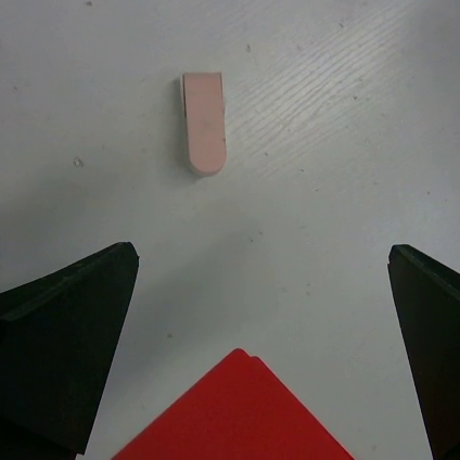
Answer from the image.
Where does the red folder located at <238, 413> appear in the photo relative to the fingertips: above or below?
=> below
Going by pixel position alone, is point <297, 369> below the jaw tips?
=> yes
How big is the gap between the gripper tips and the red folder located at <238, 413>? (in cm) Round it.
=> 21 cm
